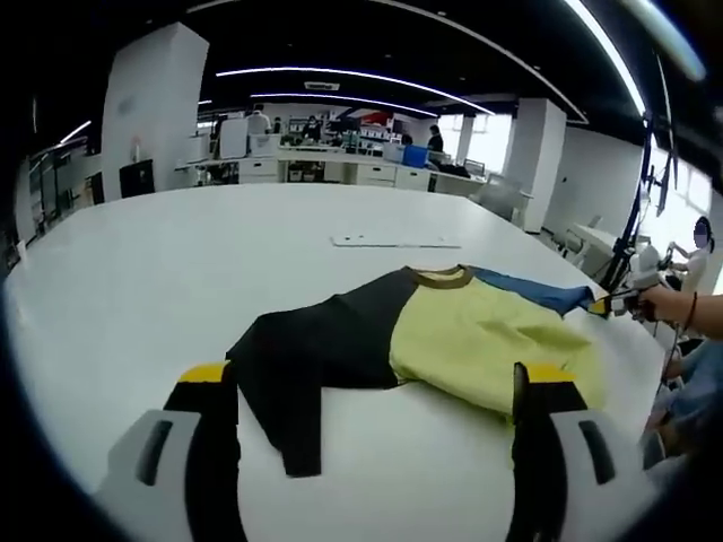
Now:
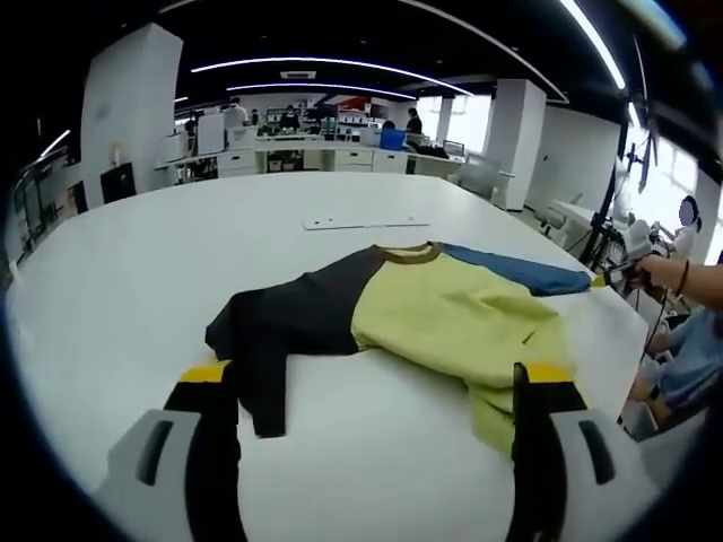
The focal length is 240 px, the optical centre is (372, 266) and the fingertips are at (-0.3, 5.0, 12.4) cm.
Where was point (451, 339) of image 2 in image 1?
[490, 371]
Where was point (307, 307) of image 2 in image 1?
[340, 333]
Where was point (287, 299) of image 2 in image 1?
[318, 323]
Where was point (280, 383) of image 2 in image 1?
[315, 419]
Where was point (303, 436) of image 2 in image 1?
[339, 476]
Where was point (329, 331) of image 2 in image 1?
[365, 361]
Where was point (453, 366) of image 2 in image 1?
[492, 400]
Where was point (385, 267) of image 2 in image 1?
[419, 291]
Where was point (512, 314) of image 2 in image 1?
[547, 344]
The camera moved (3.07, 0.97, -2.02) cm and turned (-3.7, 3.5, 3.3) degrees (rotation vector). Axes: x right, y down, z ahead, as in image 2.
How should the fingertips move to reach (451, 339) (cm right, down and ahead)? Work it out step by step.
Match in image 1: (490, 371)
Lens distortion: too large to triangulate
Depth ≈ 25.8 cm
Right of the camera ≈ 9.2 cm
Down from the camera ≈ 8.4 cm
Offset = (right, down, depth) - fingertips = (9.2, 8.4, 25.8) - (-0.3, 5.0, 12.4) = (9.5, 3.4, 13.4) cm
Is that point where the fingertips would close? no
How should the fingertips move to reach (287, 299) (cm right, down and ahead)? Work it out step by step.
Match in image 1: (318, 323)
Lens distortion: too large to triangulate
Depth ≈ 27.6 cm
Right of the camera ≈ -10.3 cm
Down from the camera ≈ 4.0 cm
Offset = (right, down, depth) - fingertips = (-10.3, 4.0, 27.6) - (-0.3, 5.0, 12.4) = (-10.0, -1.0, 15.2) cm
Is that point where the fingertips would close? no
